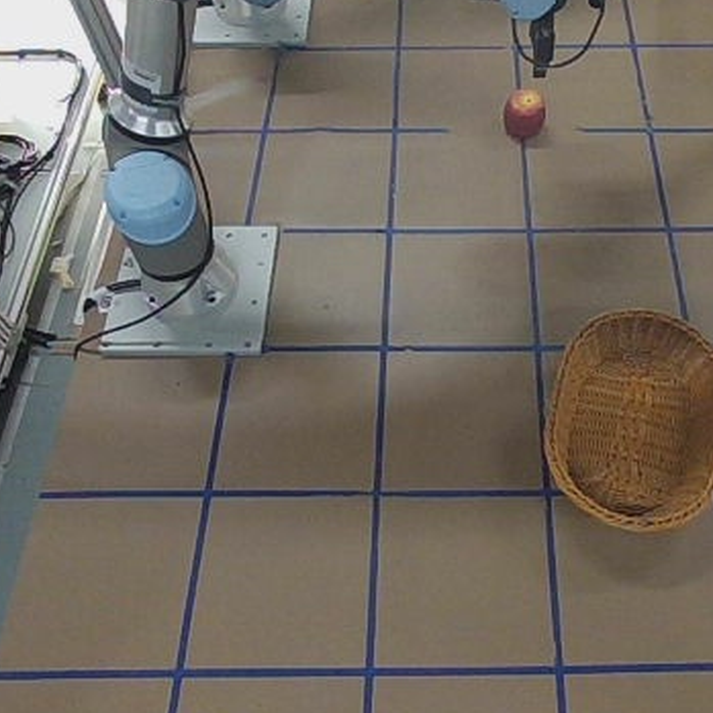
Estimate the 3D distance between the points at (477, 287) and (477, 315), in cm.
5.6
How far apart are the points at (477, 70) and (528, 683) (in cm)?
115.1
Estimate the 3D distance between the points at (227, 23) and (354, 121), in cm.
38.4
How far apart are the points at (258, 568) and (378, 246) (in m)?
0.57
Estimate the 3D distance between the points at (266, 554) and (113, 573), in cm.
20.2
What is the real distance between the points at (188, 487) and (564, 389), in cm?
55.1
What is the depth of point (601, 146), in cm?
139.6
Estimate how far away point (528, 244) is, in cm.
128.5
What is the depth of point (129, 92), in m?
1.03
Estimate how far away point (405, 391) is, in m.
1.14
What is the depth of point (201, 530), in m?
1.03
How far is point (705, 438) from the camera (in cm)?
104.2
